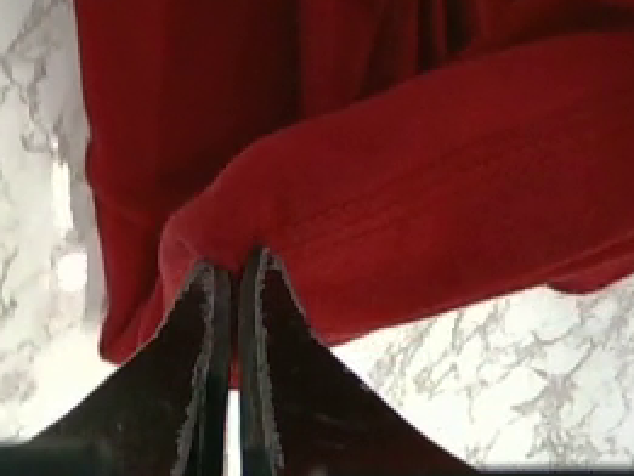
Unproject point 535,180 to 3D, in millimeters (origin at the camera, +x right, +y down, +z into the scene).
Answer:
(37, -10, 163)

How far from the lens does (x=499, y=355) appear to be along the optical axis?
39.7 centimetres

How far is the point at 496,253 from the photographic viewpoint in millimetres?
166

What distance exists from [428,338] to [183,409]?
0.959 ft

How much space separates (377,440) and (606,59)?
10.3 centimetres

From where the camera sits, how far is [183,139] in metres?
0.270

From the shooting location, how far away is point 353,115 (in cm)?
16.3

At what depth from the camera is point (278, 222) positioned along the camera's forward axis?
0.151 meters

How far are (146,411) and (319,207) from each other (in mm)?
73

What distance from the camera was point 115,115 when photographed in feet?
0.852

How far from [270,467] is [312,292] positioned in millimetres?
87

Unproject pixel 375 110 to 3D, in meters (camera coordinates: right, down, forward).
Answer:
(0.010, -0.022, 0.164)

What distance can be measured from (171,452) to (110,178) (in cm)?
20.1

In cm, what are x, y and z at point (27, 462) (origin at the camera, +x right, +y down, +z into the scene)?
(-1.0, 0.8, 3.4)

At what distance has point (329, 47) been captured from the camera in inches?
10.34

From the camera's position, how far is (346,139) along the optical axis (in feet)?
0.522

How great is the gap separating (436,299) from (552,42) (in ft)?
0.161

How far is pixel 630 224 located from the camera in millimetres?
165
